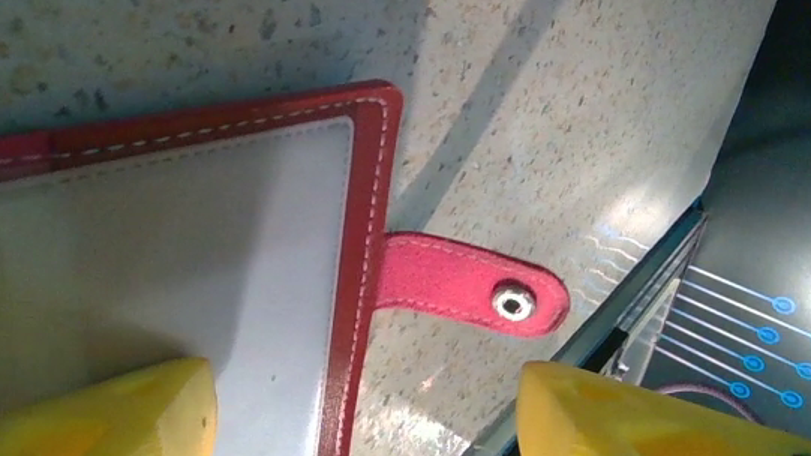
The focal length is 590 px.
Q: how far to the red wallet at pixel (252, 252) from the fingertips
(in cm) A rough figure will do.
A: 3 cm
